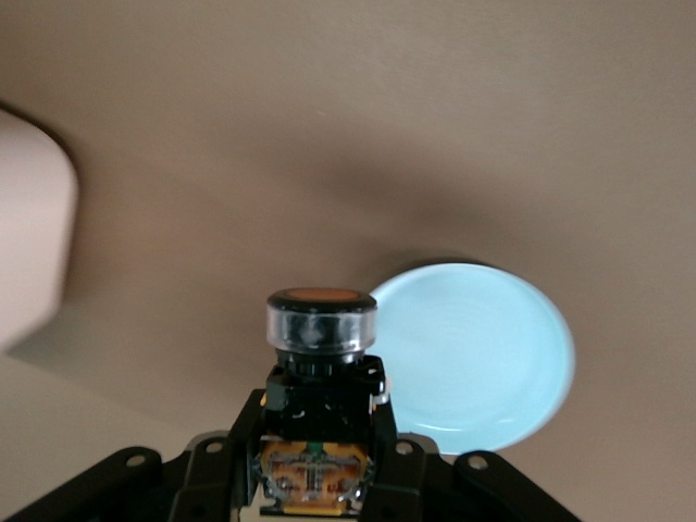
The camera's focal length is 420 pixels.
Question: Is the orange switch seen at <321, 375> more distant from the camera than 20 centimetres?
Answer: no

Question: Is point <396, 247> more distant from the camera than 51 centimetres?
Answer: no

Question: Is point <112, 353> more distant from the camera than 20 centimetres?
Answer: yes

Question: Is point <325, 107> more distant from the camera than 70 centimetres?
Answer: no

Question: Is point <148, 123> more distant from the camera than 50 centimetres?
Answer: no

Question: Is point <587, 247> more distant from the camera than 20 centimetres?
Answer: yes

